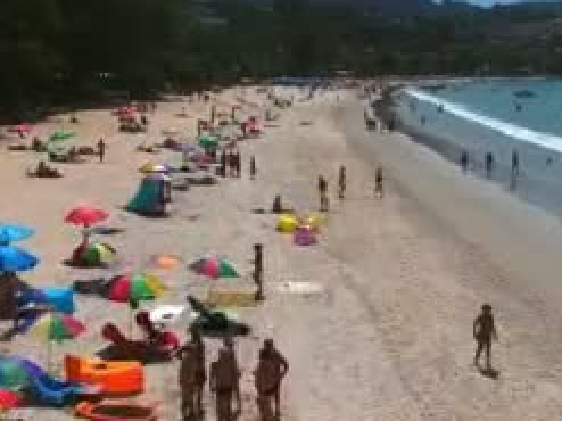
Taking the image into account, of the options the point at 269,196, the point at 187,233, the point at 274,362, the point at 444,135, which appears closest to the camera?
the point at 274,362

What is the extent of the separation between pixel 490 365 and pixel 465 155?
40144 millimetres

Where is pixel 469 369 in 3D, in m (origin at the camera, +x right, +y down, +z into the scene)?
(2.82, 2.38, 17.63)

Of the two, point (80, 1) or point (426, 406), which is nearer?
point (426, 406)

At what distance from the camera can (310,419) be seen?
15.0m

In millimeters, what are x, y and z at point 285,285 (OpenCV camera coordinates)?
(88, 1431, 22616)

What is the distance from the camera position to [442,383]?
1683cm

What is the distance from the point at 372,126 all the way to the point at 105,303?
57.3 meters

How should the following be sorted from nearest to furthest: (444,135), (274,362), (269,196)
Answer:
(274,362), (269,196), (444,135)

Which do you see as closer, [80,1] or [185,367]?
[185,367]

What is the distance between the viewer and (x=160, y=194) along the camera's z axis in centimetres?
3126

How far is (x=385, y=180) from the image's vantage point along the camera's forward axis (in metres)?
44.3

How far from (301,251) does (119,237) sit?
165 inches

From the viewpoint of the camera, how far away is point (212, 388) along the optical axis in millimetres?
14566

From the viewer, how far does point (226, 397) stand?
1430 cm

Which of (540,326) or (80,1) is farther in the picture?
(80,1)

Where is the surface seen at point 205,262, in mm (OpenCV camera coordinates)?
(-1317, 922, 20927)

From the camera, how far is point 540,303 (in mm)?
22863

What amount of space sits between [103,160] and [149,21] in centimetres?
3843

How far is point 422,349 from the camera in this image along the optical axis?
61.2 feet

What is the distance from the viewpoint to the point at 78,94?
7989cm

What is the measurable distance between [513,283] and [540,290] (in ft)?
2.40

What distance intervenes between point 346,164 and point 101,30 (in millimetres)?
31664
